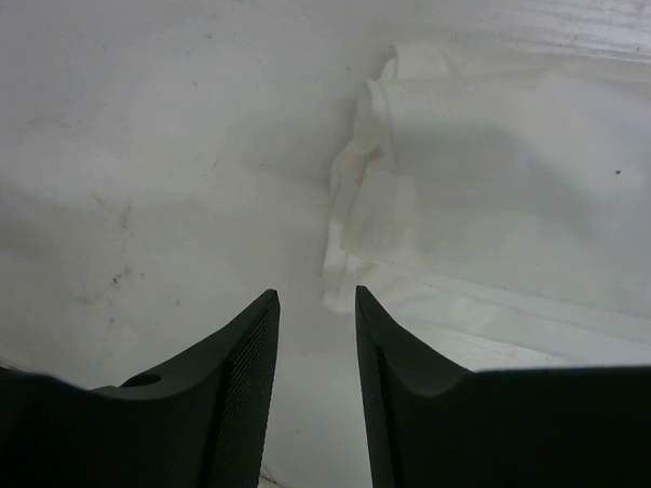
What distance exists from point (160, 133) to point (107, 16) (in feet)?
0.234

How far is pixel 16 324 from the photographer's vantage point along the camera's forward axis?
34.9 cm

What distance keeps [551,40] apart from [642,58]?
0.117 ft

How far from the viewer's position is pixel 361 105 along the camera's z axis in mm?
209

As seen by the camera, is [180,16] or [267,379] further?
[180,16]

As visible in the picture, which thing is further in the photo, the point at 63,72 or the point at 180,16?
the point at 63,72

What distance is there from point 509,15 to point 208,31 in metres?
0.149

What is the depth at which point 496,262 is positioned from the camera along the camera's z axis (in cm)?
20.8

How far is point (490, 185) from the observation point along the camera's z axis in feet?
0.653

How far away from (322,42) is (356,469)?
0.255m

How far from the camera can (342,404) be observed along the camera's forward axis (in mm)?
263

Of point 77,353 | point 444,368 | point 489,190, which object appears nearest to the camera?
point 444,368

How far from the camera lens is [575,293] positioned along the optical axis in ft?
0.655

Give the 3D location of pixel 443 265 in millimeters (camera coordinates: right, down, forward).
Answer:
(60, 11, 217)

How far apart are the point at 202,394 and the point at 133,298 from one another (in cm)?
25.5

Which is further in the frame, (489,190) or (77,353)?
(77,353)

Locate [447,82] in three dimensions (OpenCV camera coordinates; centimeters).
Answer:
(5.6, -7.4, 19.3)

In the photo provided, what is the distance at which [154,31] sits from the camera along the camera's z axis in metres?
0.236

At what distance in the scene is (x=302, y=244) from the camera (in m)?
0.242

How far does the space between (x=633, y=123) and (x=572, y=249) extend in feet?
0.193

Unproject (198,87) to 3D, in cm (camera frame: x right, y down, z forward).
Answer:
(-7.1, -8.7, 23.7)

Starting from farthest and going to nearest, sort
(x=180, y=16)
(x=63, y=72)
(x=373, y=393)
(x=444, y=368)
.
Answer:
(x=63, y=72) > (x=180, y=16) > (x=373, y=393) > (x=444, y=368)

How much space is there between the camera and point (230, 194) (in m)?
0.249
